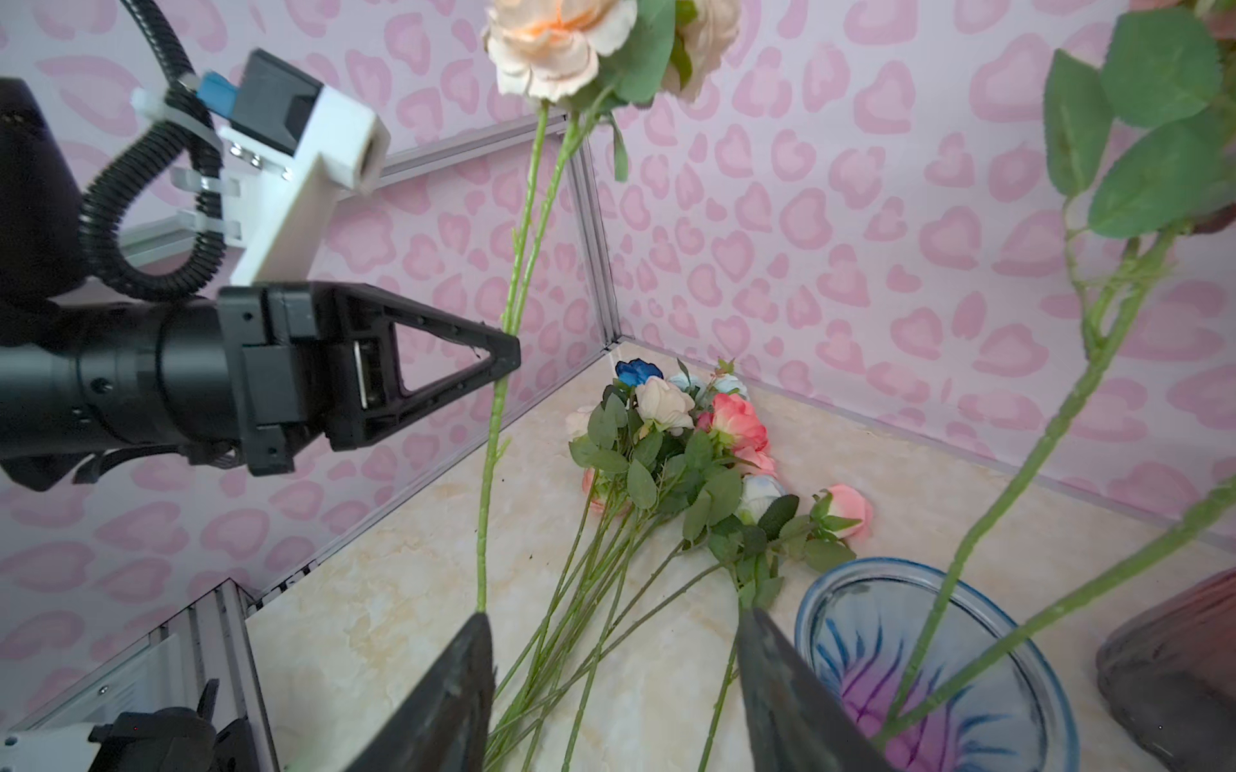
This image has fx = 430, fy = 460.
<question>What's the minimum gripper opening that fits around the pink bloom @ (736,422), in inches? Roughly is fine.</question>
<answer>Just about 2in.</answer>
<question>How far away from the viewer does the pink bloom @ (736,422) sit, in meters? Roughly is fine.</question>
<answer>Estimated at 0.53m.</answer>
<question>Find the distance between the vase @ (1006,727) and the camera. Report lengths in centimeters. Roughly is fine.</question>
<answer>18cm.</answer>
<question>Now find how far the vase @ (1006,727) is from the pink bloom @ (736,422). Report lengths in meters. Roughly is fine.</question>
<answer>Estimated: 0.37m.</answer>
